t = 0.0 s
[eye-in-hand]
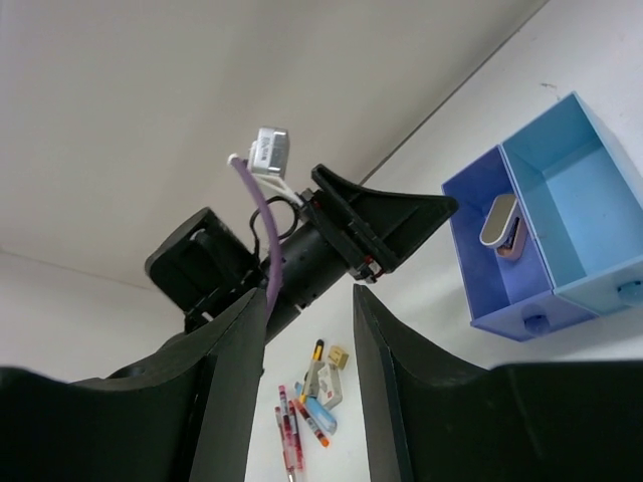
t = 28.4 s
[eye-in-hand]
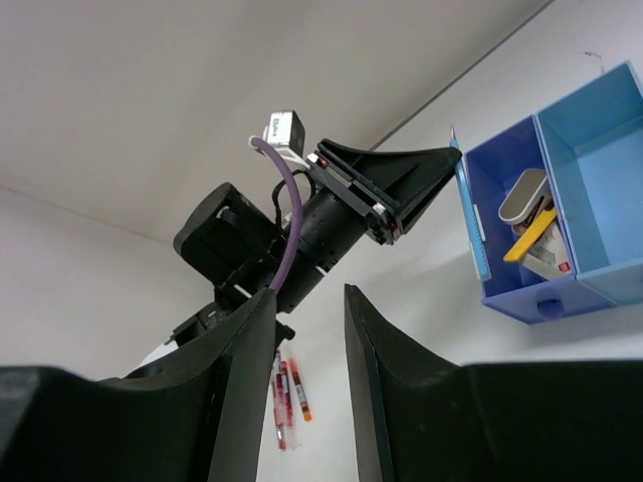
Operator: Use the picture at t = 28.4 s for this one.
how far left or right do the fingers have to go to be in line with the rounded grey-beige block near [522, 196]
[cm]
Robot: Right 19.3 centimetres
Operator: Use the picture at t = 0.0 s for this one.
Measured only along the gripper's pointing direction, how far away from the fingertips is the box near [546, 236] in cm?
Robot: 13.4 centimetres
